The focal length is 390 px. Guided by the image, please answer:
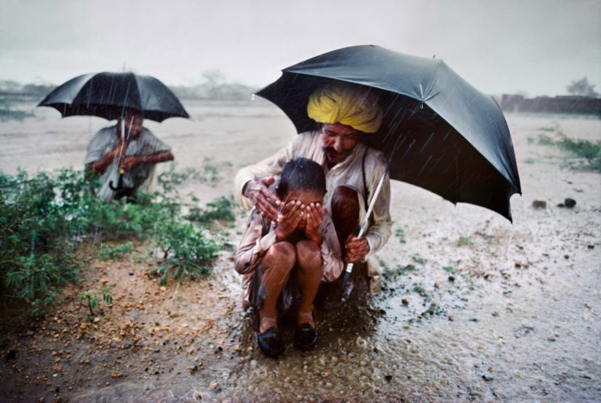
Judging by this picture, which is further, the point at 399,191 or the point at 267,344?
the point at 399,191

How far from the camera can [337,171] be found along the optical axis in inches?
115

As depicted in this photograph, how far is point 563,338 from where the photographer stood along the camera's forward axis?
2795 millimetres

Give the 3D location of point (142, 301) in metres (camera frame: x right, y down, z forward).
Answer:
(-1.25, 0.79, 3.04)

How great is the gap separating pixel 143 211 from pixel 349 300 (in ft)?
7.72

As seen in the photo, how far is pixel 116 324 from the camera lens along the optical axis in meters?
2.72

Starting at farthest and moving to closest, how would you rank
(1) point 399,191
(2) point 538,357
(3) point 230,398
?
(1) point 399,191
(2) point 538,357
(3) point 230,398

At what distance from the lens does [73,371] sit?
227 centimetres

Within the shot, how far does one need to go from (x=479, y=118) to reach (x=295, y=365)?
6.19 ft

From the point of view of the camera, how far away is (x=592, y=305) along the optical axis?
3.17 metres

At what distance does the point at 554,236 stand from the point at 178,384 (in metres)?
4.31

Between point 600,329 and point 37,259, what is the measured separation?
4.28 meters

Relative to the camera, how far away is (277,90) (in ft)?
9.91

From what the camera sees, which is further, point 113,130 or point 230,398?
point 113,130

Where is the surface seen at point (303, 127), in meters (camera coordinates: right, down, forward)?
(0.02, -0.64, 3.37)

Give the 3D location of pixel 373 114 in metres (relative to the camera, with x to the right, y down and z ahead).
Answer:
(0.52, -0.62, 2.73)

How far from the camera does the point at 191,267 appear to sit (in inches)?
139

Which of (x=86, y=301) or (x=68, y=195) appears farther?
(x=68, y=195)

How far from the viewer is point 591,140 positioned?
27.1 ft

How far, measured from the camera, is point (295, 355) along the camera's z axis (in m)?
2.55

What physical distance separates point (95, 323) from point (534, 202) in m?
5.46

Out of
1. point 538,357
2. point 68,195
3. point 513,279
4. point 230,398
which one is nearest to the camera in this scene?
point 230,398

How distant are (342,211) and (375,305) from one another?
0.98 metres
